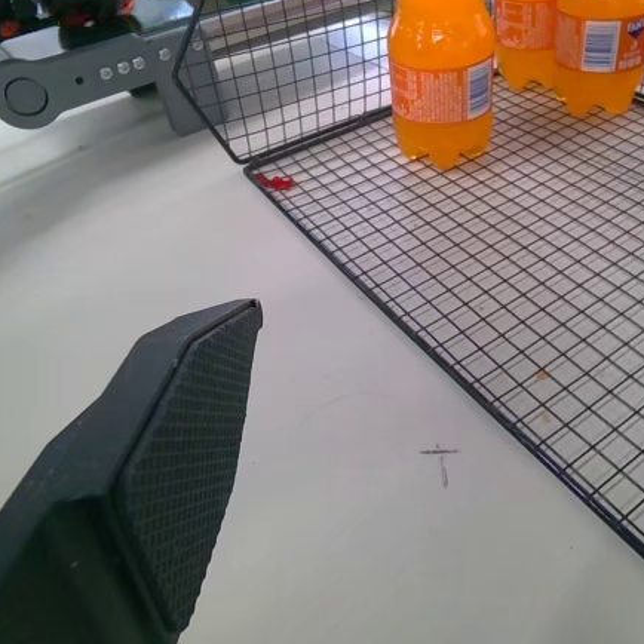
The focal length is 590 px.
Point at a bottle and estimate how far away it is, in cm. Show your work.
Pixel: (441, 39)
Endpoints: (389, 51), (493, 50)
Apparent span = √((493 - 389)² + (51 - 50)²) = 104 px
Real span ≈ 5.8 cm
Distance from the camera = focal length × real span / apparent span = 590 × 5.8 / 104 = 32.9 cm
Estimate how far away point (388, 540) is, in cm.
19.4
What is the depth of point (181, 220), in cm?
34.7
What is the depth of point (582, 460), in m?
0.213
